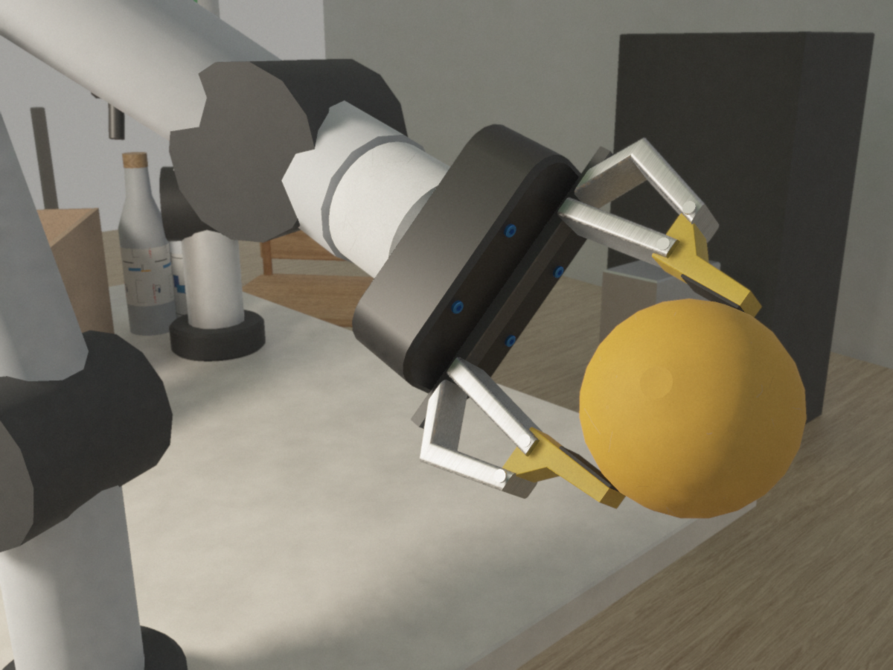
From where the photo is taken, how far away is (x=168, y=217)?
1.011 meters

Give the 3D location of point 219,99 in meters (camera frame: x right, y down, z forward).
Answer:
(-0.101, -0.105, 0.394)

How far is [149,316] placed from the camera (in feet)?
3.766

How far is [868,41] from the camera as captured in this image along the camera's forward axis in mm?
2444

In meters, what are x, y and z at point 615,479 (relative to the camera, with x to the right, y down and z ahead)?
(0.053, 0.045, 0.277)

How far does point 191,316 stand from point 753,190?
177.3cm

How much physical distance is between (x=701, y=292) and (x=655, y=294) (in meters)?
1.644

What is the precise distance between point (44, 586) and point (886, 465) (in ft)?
8.263

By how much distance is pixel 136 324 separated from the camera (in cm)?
115.4

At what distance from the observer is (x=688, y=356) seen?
259mm

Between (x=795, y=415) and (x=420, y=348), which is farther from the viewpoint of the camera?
(x=420, y=348)

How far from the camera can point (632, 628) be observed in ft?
5.890

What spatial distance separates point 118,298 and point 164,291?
0.217 meters

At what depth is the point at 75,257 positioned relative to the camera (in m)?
0.968

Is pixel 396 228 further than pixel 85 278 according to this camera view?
No

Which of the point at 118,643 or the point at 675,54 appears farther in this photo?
the point at 675,54

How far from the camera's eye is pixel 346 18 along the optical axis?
5.730m
